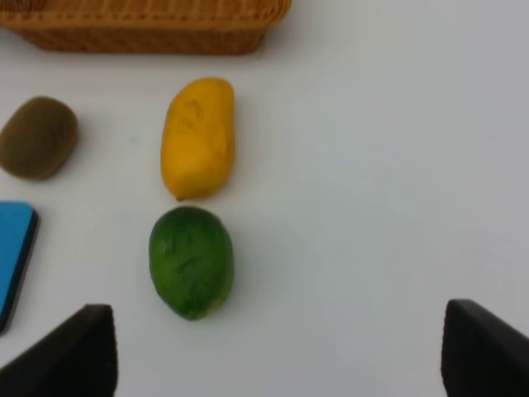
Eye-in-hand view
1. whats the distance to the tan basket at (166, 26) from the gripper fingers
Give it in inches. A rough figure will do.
14
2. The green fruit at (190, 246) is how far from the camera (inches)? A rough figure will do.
13
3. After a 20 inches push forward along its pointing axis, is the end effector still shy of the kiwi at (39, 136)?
no
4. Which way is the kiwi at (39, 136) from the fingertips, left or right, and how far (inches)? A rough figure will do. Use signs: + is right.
-7
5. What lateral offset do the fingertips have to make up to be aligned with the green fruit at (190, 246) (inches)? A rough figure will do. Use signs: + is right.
-2
